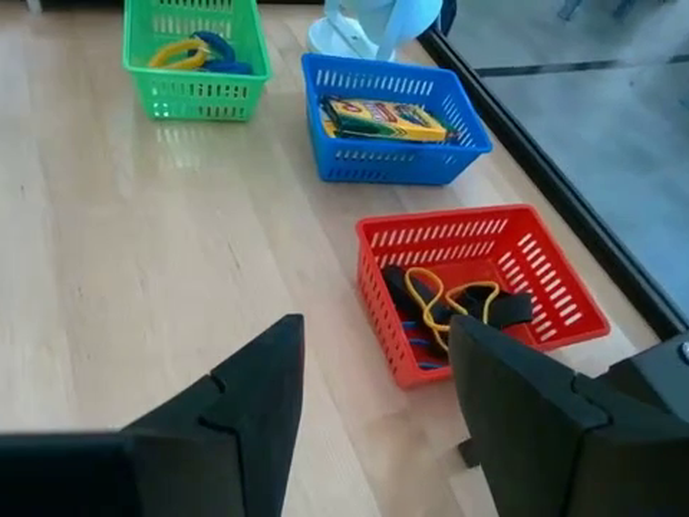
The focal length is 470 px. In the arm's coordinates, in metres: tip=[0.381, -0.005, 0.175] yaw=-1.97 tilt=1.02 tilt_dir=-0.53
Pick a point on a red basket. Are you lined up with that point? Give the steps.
Red basket: pixel (471, 295)
Going straight down, the gripper lands at: (285, 491)
Error right in the picture ≈ 0.126 m
Error up in the picture ≈ 0.134 m
Picture right, in the arm's axes = (cos(yaw), sin(yaw)) = (cos(-1.97), sin(-1.97)) = (-0.389, -0.921)
Picture up, in the arm's axes = (-sin(yaw), cos(yaw)) = (0.921, -0.389)
Move = error right * picture right + error up * picture up = 0.126 * (-0.389, -0.921) + 0.134 * (0.921, -0.389) = (0.074, -0.168) m
New position = tip + move = (0.381, -0.005) + (0.074, -0.168) = (0.455, -0.173) m
Length of the move = sqrt(0.074^2 + (-0.168)^2) = 0.184 m
Lined up (within 0.02 m)? 0.184 >= 0.02, so no
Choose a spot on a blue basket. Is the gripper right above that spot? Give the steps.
Blue basket: pixel (392, 122)
Going straight down, the gripper lands at: (285, 491)
Error right in the picture ≈ 0.067 m
Error up in the picture ≈ 0.287 m
Picture right, in the arm's axes = (cos(yaw), sin(yaw)) = (cos(-1.97), sin(-1.97)) = (-0.389, -0.921)
Picture up, in the arm's axes = (-sin(yaw), cos(yaw)) = (0.921, -0.389)
Move = error right * picture right + error up * picture up = 0.067 * (-0.389, -0.921) + 0.287 * (0.921, -0.389) = (0.238, -0.173) m
New position = tip + move = (0.381, -0.005) + (0.238, -0.173) = (0.619, -0.178) m
Length of the move = sqrt(0.238^2 + (-0.173)^2) = 0.294 m
Lined up (within 0.02 m)? 0.294 >= 0.02, so no
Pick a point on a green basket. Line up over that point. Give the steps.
Green basket: pixel (191, 58)
Going straight down, the gripper lands at: (285, 491)
Error right in the picture ≈ -0.119 m
Error up in the picture ≈ 0.358 m
Picture right, in the arm's axes = (cos(yaw), sin(yaw)) = (cos(-1.97), sin(-1.97)) = (-0.389, -0.921)
Picture up, in the arm's axes = (-sin(yaw), cos(yaw)) = (0.921, -0.389)
Move = error right * picture right + error up * picture up = -0.119 * (-0.389, -0.921) + 0.358 * (0.921, -0.389) = (0.376, -0.030) m
New position = tip + move = (0.381, -0.005) + (0.376, -0.030) = (0.757, -0.035) m
Length of the move = sqrt(0.376^2 + (-0.030)^2) = 0.377 m
Lined up before the move (within 0.02 m)? 0.377 >= 0.02, so no
